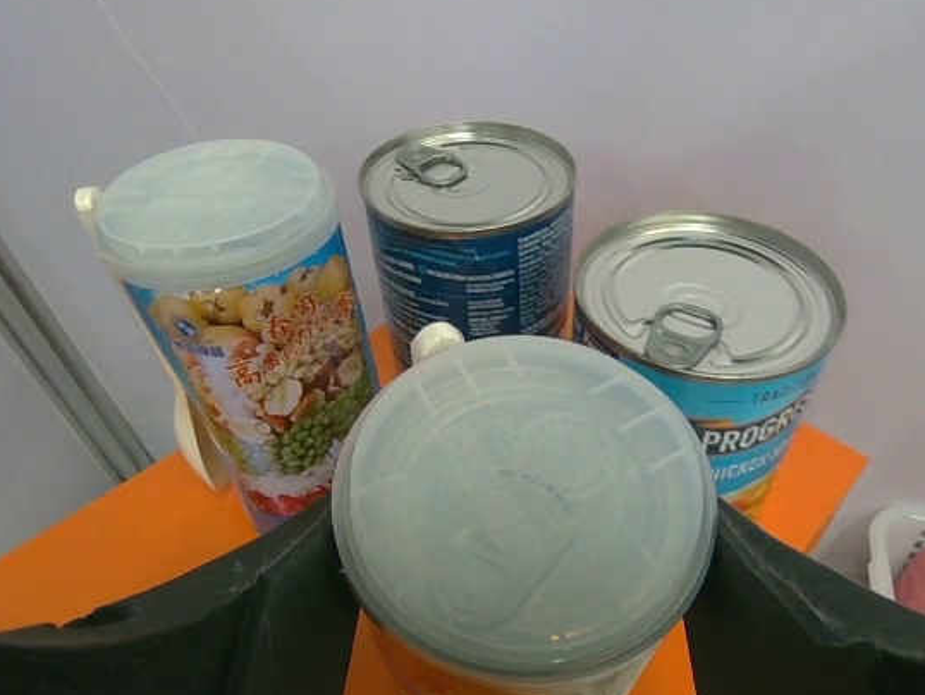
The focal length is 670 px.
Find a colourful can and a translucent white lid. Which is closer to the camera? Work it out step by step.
Colourful can: pixel (716, 307), depth ≈ 20.9 cm
Translucent white lid: pixel (525, 487), depth ≈ 11.2 cm
Compare the depths: 11.2 < 20.9
Answer: translucent white lid
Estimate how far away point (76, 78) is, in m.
0.392
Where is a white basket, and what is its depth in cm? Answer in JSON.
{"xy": [900, 534], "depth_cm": 57.3}
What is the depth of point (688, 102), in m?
0.353
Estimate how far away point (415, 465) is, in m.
0.114
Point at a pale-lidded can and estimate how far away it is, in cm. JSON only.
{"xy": [219, 238], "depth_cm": 17.2}
